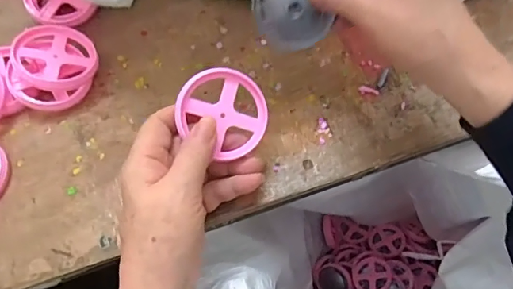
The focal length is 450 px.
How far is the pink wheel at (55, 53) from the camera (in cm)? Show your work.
Opposite edges: (11, 57), (98, 57)
Real span ~ 7.3 cm
Span in the image = 98 - 11 = 87 px
Depth = focal length * real span / span in the image = 450 * 7.3 / 87 = 37.8 cm
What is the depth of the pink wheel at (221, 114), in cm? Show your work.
Opposite edges: (221, 67), (221, 162)
Real span ~ 6.8 cm
Span in the image = 162 - 67 = 95 px
Depth = focal length * real span / span in the image = 450 * 6.8 / 95 = 32.2 cm
